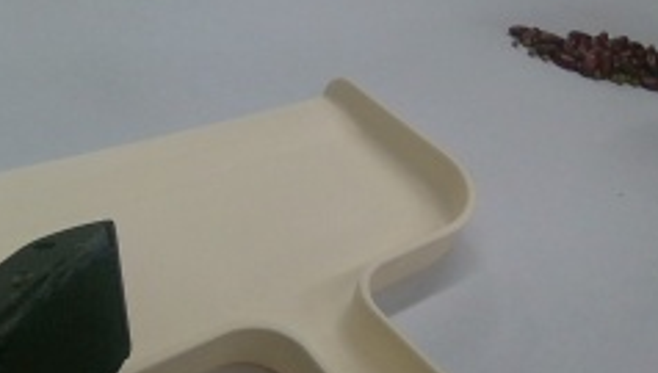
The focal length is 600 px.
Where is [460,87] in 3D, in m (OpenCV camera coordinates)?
(0.068, -0.051, 0.313)

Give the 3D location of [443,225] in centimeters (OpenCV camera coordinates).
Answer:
(4.1, 1.4, 21.0)

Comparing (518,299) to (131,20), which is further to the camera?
(131,20)

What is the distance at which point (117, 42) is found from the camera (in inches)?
11.26

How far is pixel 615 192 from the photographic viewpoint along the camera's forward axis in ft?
0.85

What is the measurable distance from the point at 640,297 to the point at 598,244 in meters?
0.03

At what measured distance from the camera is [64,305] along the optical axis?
75 mm

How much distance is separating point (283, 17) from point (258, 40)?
0.117 feet

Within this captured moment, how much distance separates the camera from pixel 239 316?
0.17 m

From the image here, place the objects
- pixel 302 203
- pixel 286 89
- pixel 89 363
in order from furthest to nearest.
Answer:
pixel 286 89, pixel 302 203, pixel 89 363

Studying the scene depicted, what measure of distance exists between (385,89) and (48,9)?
16.7 centimetres

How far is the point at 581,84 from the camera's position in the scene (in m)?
0.34

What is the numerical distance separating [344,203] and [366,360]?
6.9 cm

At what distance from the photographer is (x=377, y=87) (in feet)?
0.97

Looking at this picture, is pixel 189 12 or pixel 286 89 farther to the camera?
pixel 189 12

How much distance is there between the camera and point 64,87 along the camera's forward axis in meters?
0.25

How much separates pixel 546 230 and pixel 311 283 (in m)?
0.10

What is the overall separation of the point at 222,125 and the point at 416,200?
8.2cm

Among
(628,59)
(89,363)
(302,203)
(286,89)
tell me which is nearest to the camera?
(89,363)

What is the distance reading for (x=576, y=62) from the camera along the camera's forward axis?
357mm

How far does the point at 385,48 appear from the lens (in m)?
0.33

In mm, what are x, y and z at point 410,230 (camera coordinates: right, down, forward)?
(29, 16, 211)
